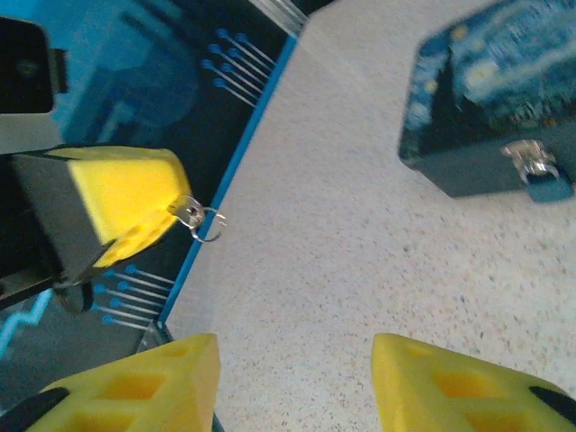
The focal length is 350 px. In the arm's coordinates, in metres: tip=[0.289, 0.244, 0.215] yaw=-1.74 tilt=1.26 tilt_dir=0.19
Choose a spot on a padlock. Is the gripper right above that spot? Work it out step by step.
Padlock: pixel (540, 173)
Where the gripper would land: (558, 420)
Offset right in the image ≈ 0.056 m, ignoring height (the point only appears left of the landing spot because of the viewpoint)
Offset up in the image ≈ 0.135 m
Image right, in the arm's axes = (cos(yaw), sin(yaw)) = (cos(-1.74), sin(-1.74)) = (-0.168, -0.986)
Image up, in the arm's axes = (-sin(yaw), cos(yaw)) = (0.986, -0.168)
Move = offset right · image right + offset up · image up = 0.056 · (-0.168, -0.986) + 0.135 · (0.986, -0.168) = (0.124, -0.078) m
Goal = tip + move = (0.289, 0.244) + (0.124, -0.078) = (0.413, 0.166) m
Length of the move = √(0.124² + (-0.078)²) = 0.146 m
Lined up (within 0.02 m)? 0.146 ≥ 0.02, so no
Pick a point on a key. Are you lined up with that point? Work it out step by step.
Key: pixel (189, 213)
Where the gripper would land: (558, 420)
Offset right in the image ≈ -0.045 m
Offset up in the image ≈ 0.062 m
Image right, in the arm's axes = (cos(yaw), sin(yaw)) = (cos(-1.74), sin(-1.74)) = (-0.168, -0.986)
Image up, in the arm's axes = (-sin(yaw), cos(yaw)) = (0.986, -0.168)
Move = offset right · image right + offset up · image up = -0.045 · (-0.168, -0.986) + 0.062 · (0.986, -0.168) = (0.069, 0.034) m
Goal = tip + move = (0.289, 0.244) + (0.069, 0.034) = (0.358, 0.278) m
Length of the move = √(0.069² + 0.034²) = 0.077 m
Lined up (within 0.02 m)? 0.077 ≥ 0.02, so no
